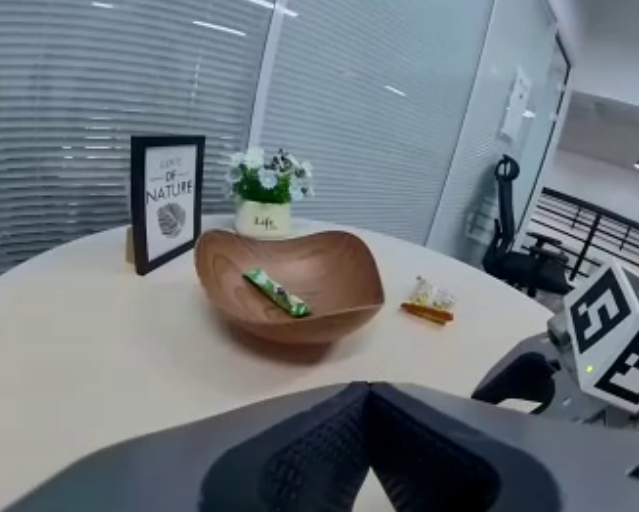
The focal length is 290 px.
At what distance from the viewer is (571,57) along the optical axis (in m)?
1.85

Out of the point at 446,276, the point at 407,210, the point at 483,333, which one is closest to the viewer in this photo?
the point at 483,333

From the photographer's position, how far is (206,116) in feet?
2.34

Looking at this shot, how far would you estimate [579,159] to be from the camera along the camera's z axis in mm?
2759

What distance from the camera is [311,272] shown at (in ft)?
1.51

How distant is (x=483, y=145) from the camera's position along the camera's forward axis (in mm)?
1534

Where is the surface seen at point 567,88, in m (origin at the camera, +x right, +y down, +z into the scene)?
(2.479, -1.719, 2.102)

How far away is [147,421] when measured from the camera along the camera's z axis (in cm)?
22.7

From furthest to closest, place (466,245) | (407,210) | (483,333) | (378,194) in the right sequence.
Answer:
(466,245) > (407,210) > (378,194) > (483,333)

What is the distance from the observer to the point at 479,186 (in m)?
1.72

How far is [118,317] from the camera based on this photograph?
0.33 metres

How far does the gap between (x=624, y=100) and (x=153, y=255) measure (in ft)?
12.24

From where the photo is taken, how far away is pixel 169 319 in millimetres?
352

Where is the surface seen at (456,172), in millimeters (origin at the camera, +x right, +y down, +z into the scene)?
(744, -459, 1468)

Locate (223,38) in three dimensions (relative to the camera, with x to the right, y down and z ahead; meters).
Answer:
(-0.259, -0.545, 0.638)

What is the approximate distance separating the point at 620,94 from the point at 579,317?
11.516ft

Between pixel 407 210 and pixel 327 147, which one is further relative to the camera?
pixel 407 210

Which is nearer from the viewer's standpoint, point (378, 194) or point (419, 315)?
point (419, 315)

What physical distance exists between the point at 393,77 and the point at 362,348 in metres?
1.00

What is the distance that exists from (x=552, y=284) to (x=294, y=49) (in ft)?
6.23

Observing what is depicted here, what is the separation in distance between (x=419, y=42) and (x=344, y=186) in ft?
2.13

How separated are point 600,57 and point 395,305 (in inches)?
141.59

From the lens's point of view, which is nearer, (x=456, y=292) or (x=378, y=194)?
(x=456, y=292)
